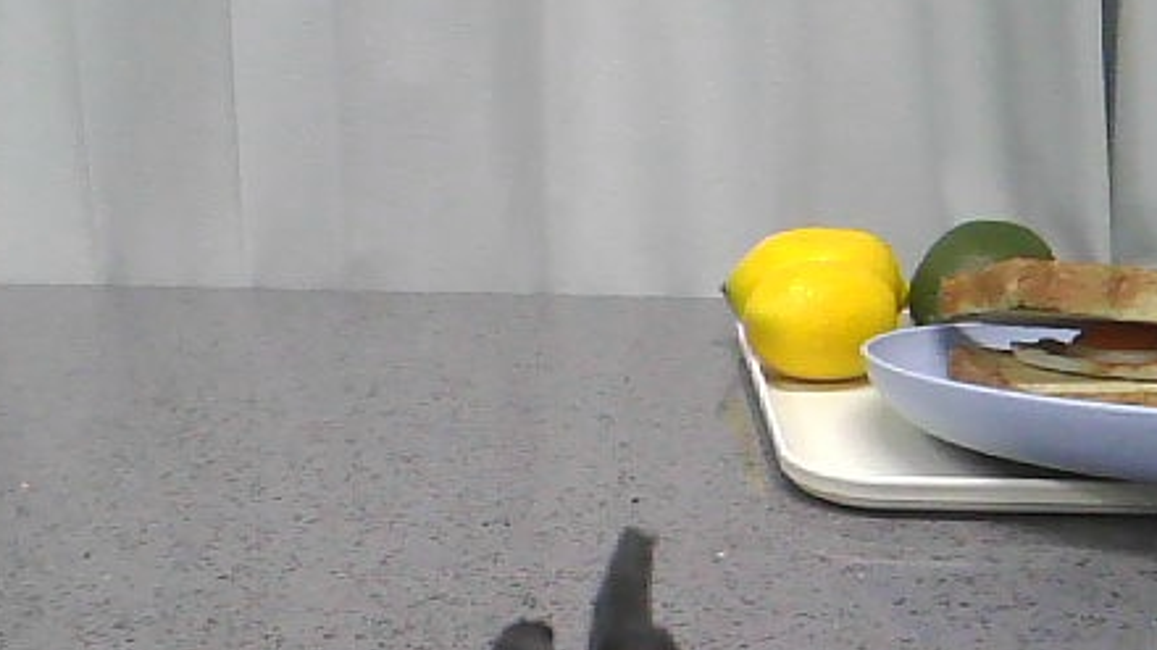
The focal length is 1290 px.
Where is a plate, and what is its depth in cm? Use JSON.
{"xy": [1103, 440], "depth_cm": 41.2}
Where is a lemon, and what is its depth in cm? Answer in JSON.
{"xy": [811, 317], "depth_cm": 57.7}
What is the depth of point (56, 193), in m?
0.77
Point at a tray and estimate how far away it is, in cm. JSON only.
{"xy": [845, 448], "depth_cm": 51.5}
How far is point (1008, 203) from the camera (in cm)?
77.7
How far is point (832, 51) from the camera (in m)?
0.74
